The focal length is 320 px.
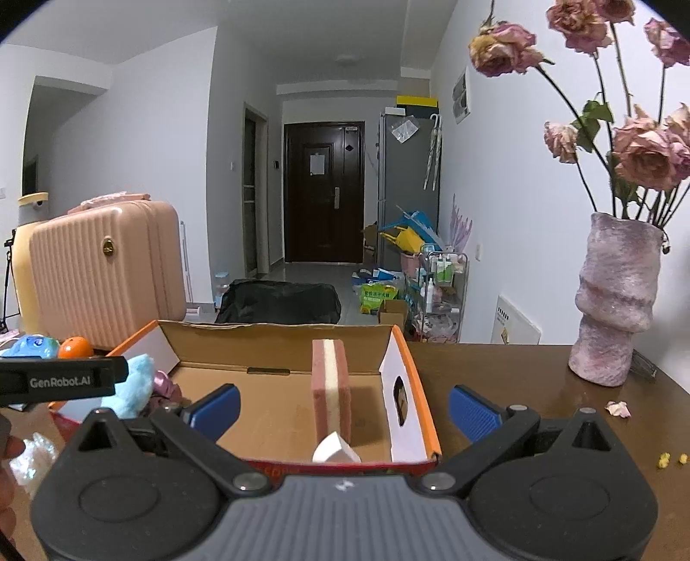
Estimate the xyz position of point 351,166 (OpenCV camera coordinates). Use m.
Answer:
(0.081, -2.064, 4.267)

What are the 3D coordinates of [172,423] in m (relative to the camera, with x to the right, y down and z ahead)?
(-0.047, 0.031, 0.074)

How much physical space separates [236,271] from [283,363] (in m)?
3.104

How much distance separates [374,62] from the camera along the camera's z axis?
2.939 metres

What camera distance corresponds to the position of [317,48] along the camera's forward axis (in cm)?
257.8

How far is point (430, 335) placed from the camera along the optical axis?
2.026 meters

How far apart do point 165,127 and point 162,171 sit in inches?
16.30

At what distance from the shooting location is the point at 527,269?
1.054 m

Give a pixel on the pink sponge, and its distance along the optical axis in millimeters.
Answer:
(331, 388), 260 millimeters

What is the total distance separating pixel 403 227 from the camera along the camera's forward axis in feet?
8.482

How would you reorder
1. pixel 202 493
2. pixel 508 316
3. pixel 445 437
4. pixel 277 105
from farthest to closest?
pixel 277 105
pixel 508 316
pixel 445 437
pixel 202 493

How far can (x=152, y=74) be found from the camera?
198.2 centimetres

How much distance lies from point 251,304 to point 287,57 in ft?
10.695

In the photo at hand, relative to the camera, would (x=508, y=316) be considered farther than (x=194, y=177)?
No

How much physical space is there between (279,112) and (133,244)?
4.619m

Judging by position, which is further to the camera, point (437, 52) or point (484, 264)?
point (437, 52)

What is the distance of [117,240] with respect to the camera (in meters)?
0.352

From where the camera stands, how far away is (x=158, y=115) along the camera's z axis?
7.008 feet
